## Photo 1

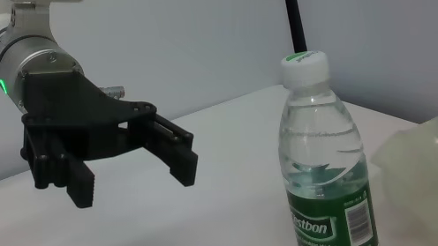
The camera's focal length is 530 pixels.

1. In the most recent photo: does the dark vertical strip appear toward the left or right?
Right
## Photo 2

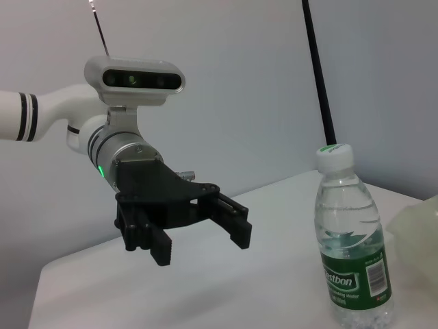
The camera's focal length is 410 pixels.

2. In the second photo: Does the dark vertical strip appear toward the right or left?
Right
